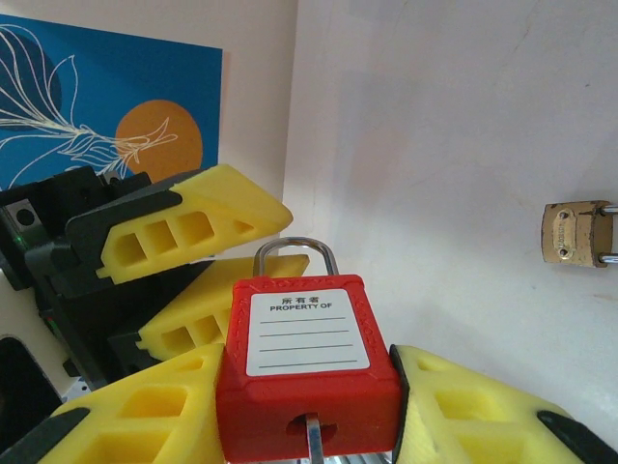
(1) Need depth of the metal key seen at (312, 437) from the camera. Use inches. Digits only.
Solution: 2.9
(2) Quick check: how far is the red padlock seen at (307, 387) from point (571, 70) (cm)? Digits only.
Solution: 20.7
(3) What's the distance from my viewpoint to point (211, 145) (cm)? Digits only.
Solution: 74.8
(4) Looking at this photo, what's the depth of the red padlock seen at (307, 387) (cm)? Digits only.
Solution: 7.5
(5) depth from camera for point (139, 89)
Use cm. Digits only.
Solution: 69.6
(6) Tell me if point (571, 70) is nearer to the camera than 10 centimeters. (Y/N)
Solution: N
